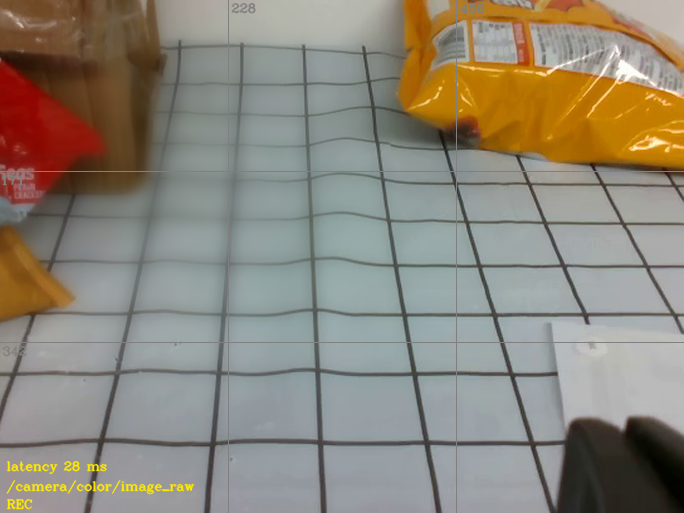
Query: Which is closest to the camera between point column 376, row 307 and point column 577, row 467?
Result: point column 577, row 467
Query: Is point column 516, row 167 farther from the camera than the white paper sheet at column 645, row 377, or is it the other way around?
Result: point column 516, row 167
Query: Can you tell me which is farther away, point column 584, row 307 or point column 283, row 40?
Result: point column 283, row 40
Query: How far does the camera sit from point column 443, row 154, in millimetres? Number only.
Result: 549
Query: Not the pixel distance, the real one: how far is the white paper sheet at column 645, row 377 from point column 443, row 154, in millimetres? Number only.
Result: 215
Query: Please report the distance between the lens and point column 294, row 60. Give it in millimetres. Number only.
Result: 628
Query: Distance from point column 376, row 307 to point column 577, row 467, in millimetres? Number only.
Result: 318
